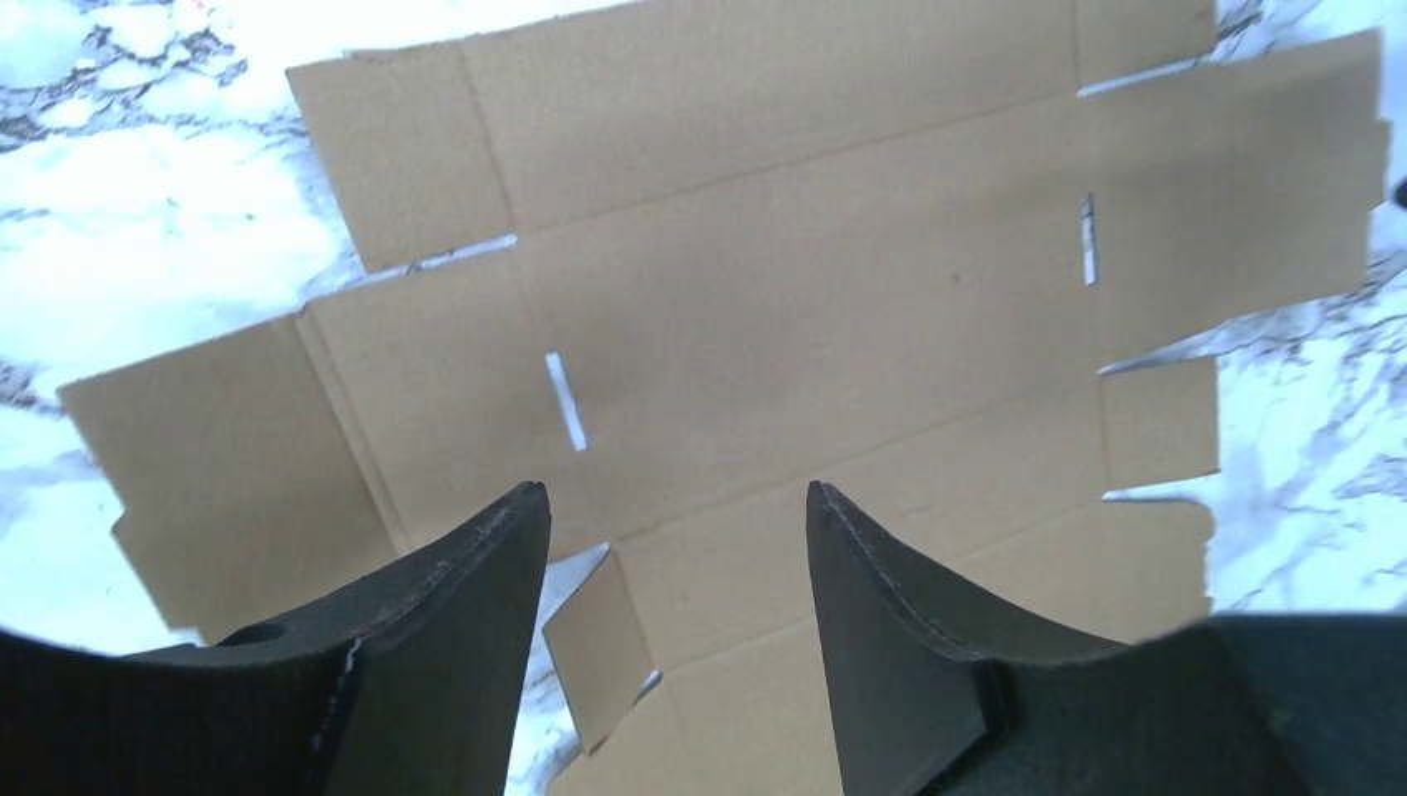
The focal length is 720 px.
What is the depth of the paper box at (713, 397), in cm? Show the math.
Physical size ~ 35.7 cm
Endpoints: (62, 397), (1217, 397)
Size in the image = 1217 - 62 = 1155 px
Depth = focal length * physical size / size in the image = 720 * 35.7 / 1155 = 22.3 cm
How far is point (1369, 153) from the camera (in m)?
0.258
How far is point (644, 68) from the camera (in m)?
0.184
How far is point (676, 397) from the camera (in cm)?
20.9
